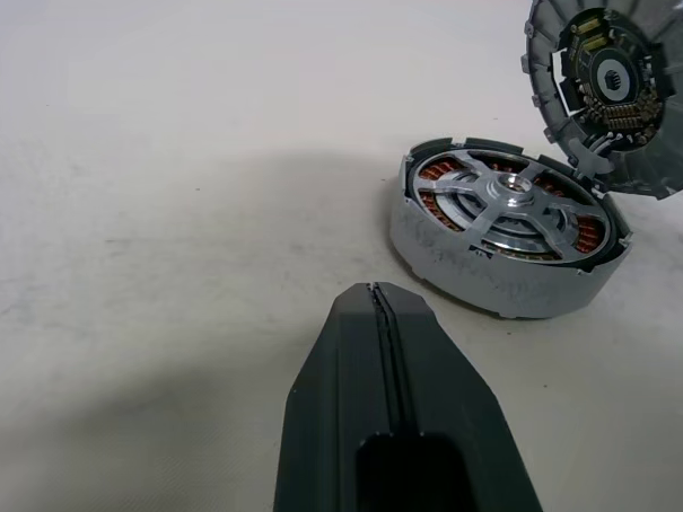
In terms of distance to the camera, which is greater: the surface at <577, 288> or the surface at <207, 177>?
surface at <207, 177>

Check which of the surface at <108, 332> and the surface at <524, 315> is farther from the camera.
surface at <524, 315>

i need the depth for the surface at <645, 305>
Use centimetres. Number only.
18.4

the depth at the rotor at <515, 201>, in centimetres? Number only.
17.3

